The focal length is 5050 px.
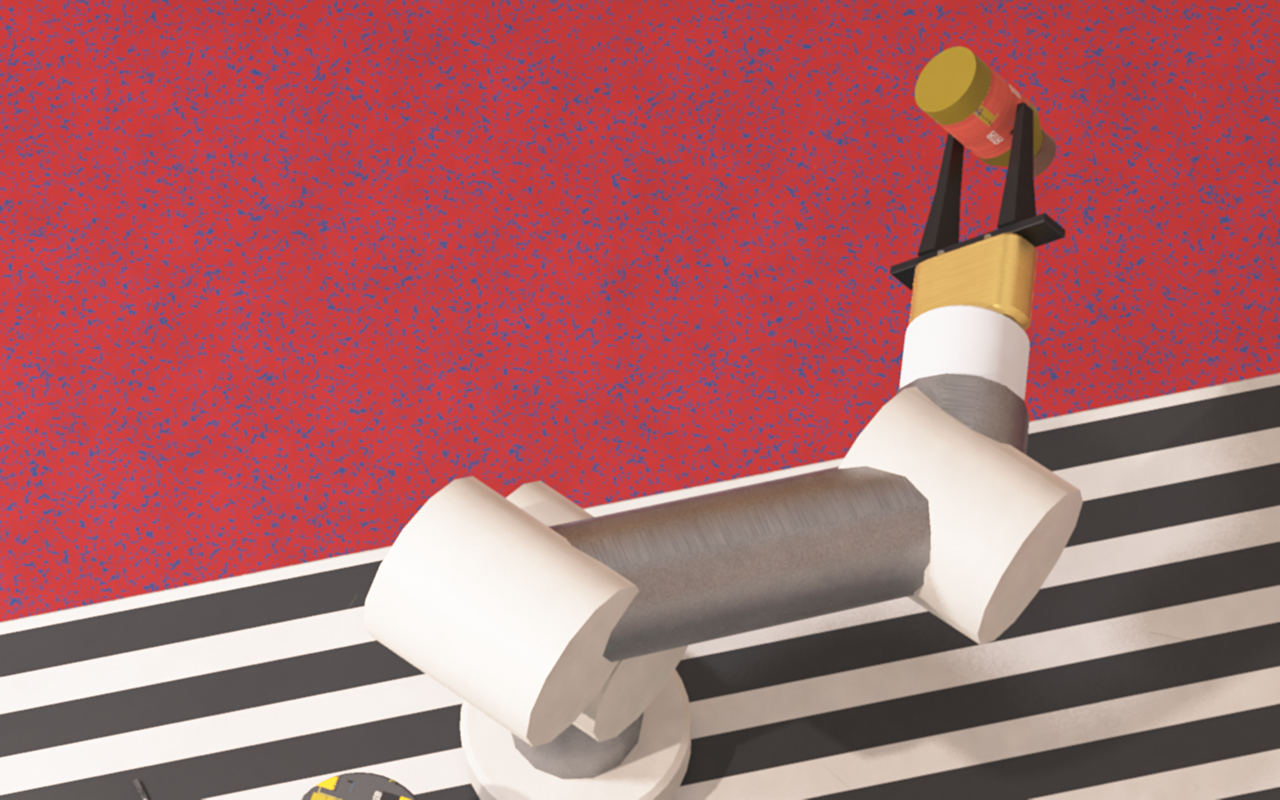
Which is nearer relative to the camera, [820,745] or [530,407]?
[820,745]

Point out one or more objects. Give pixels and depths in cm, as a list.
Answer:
- bottle (978,108): 296.9 cm

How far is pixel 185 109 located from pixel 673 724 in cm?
138.0

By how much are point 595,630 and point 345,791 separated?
225mm

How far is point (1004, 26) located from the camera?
13.919 feet

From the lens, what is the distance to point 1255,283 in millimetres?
4119

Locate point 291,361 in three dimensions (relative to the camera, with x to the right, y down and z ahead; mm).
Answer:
(-283, -31, 4094)

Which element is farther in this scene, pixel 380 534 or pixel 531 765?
pixel 380 534

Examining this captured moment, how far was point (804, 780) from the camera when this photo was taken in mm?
2984

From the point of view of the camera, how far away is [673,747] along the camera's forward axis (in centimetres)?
295.6

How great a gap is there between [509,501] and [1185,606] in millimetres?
498

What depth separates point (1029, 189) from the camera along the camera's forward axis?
295.6 centimetres

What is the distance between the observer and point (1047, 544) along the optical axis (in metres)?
2.847

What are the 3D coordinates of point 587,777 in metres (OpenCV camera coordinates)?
(-0.031, 0.220, 2.946)

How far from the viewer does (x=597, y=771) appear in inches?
115.85

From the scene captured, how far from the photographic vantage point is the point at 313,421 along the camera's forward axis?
4067 millimetres

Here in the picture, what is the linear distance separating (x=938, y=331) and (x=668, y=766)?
303mm

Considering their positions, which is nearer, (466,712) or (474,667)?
(474,667)
